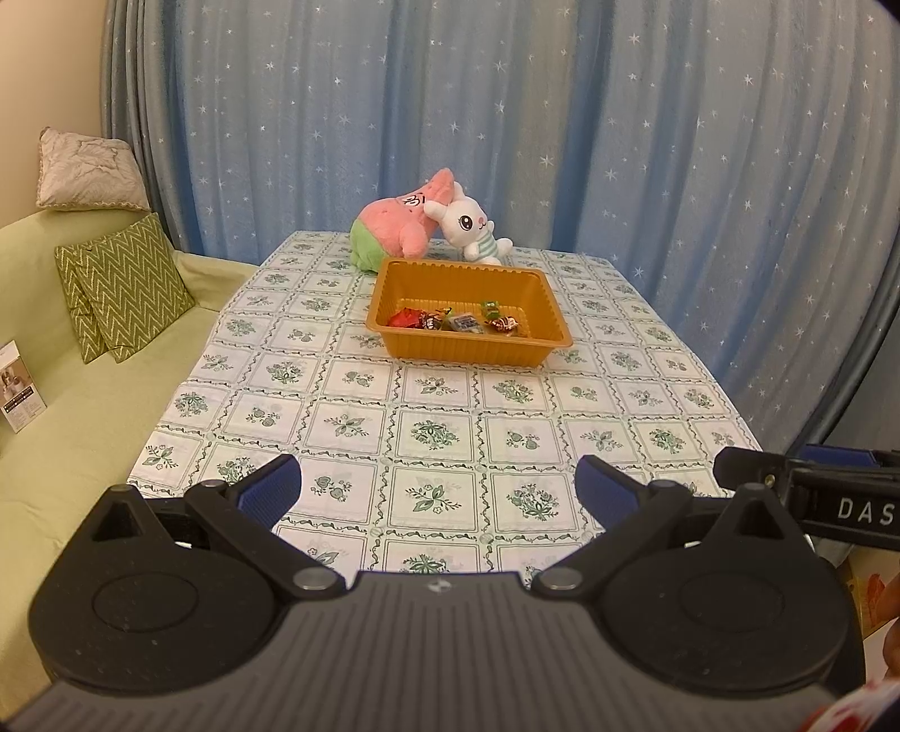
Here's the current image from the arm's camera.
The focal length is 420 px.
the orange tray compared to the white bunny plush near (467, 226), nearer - The orange tray.
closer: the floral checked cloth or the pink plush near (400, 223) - The floral checked cloth.
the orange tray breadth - 28 cm.
